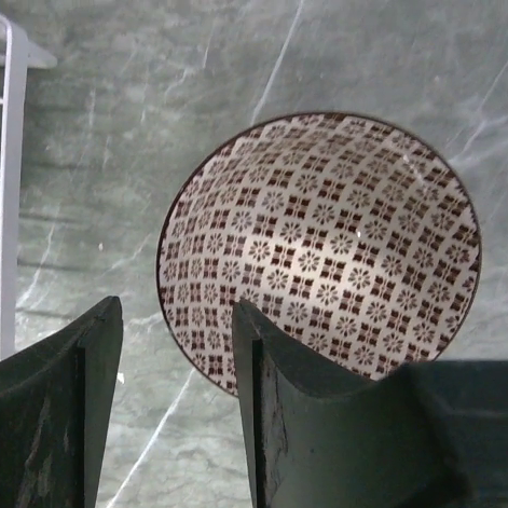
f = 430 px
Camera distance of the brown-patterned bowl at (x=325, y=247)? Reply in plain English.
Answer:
About 19.6cm from the camera.
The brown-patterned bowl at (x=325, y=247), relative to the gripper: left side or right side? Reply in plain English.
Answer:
Right, judging by the image.
